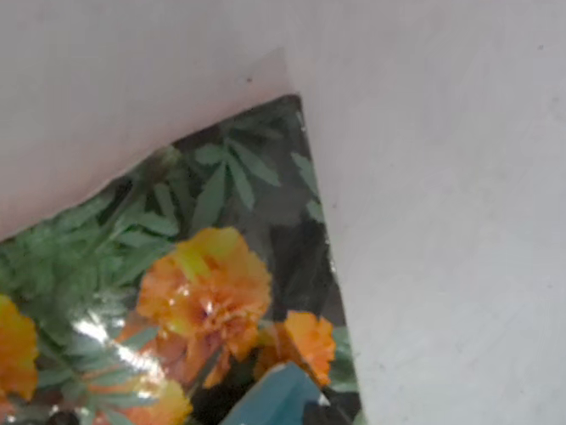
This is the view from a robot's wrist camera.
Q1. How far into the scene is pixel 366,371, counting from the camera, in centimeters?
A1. 13.9 cm

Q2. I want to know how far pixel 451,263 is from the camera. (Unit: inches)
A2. 5.3 in

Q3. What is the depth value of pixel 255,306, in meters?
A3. 0.111 m

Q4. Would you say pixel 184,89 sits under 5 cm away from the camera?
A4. no

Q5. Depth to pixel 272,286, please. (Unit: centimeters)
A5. 11.1 cm

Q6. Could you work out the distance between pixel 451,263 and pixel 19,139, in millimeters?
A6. 94 mm

